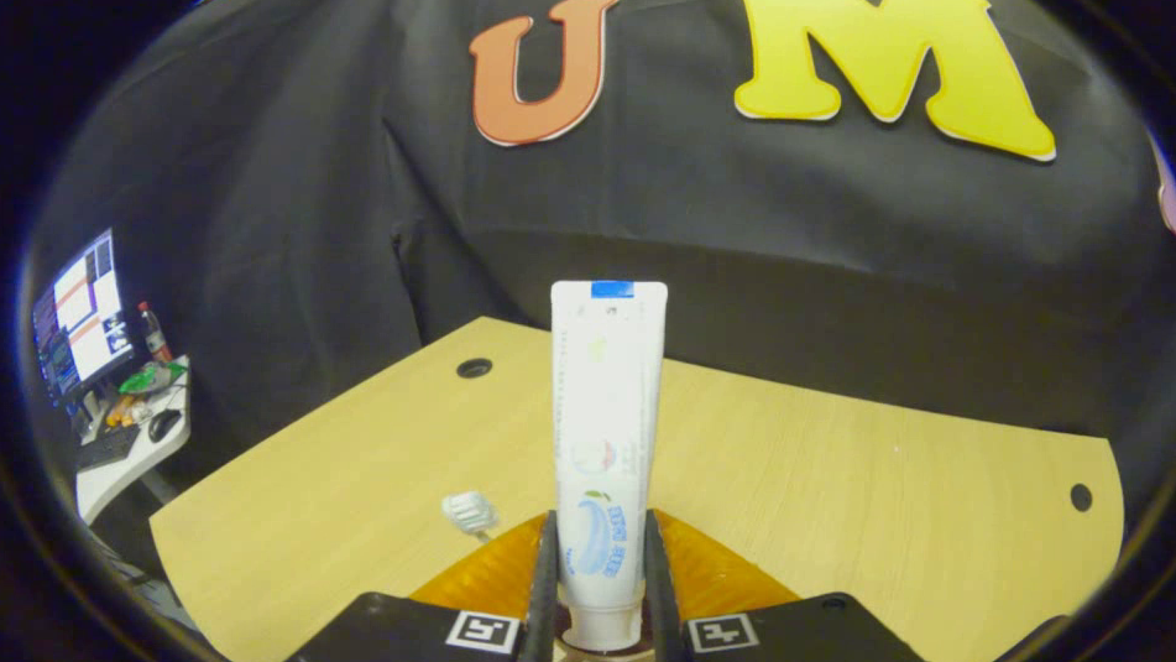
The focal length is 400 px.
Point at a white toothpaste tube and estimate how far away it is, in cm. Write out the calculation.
Pixel: (610, 312)
Edge pixels: (555, 466), (651, 466)
Span in the image = 651 - 555 = 96 px
Physical span ≈ 2.8 cm
Distance from the camera = focal length × physical span / span in the image = 400 × 2.8 / 96 = 11.7 cm
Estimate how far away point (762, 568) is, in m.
0.261
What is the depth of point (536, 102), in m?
0.483
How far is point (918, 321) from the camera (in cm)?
34.2
